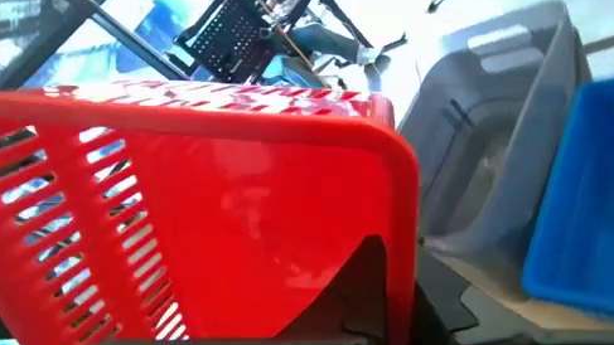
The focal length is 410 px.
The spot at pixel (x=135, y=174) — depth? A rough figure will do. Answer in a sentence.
The spot at pixel (x=135, y=174) appears at a camera distance of 173 mm.
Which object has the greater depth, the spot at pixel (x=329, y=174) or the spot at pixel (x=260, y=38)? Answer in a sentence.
From the camera's viewpoint, the farther of the spot at pixel (x=329, y=174) and the spot at pixel (x=260, y=38) is the spot at pixel (x=260, y=38).
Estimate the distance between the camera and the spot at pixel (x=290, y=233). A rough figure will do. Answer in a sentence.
In camera coordinates, the spot at pixel (x=290, y=233) has a depth of 167 mm.
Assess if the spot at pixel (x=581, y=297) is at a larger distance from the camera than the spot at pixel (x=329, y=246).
Yes
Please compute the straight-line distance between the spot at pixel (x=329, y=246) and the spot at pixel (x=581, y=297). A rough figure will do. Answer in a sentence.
The direct distance between the spot at pixel (x=329, y=246) and the spot at pixel (x=581, y=297) works out to 134 mm.
